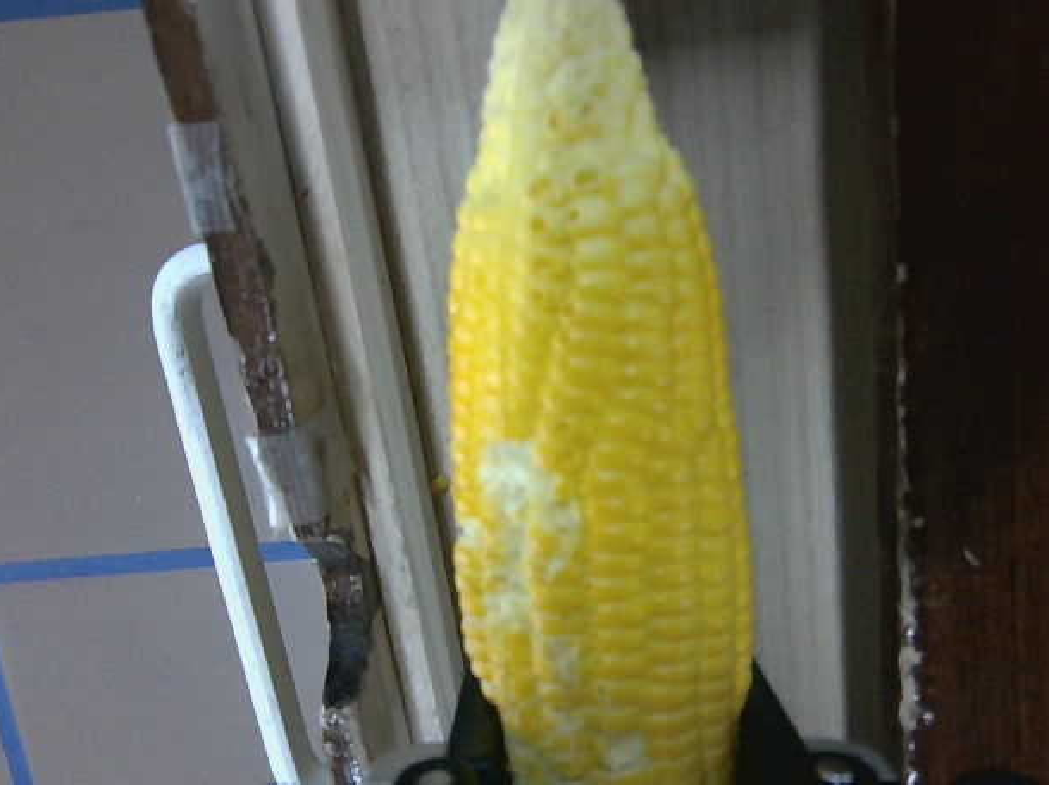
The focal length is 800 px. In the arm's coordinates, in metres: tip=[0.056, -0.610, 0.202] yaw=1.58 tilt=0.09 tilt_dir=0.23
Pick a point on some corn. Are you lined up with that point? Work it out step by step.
Corn: at (602, 550)
Spot straight below the gripper: (609, 702)
Offset right in the picture ≈ -0.004 m
Offset up in the picture ≈ 0.046 m
Picture right, in the arm's axes = (cos(yaw), sin(yaw)) = (cos(1.58), sin(1.58)) = (-0.009, 1.000)
Picture up, in the arm's axes = (-sin(yaw), cos(yaw)) = (-1.000, -0.009)
Move = offset right × picture right + offset up × picture up = -0.004 × (-0.009, 1.000) + 0.046 × (-1.000, -0.009) = (-0.046, -0.004) m
New position = tip + move = (0.056, -0.610) + (-0.046, -0.004) = (0.010, -0.614) m
Distance to move = √((-0.046)² + (-0.004)²) = 0.046 m
Lined up (within 0.02 m)? 0.046 ≥ 0.02, so no
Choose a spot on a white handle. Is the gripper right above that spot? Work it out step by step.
White handle: at (185, 283)
Spot straight below the gripper: (609, 702)
Offset right in the picture ≈ -0.098 m
Offset up in the picture ≈ 0.084 m
Picture right, in the arm's axes = (cos(yaw), sin(yaw)) = (cos(1.58), sin(1.58)) = (-0.009, 1.000)
Picture up, in the arm's axes = (-sin(yaw), cos(yaw)) = (-1.000, -0.009)
Move = offset right × picture right + offset up × picture up = -0.098 × (-0.009, 1.000) + 0.084 × (-1.000, -0.009) = (-0.083, -0.099) m
New position = tip + move = (0.056, -0.610) + (-0.083, -0.099) = (-0.027, -0.709) m
Distance to move = √((-0.083)² + (-0.099)²) = 0.129 m
Lined up (within 0.02 m)? 0.129 ≥ 0.02, so no
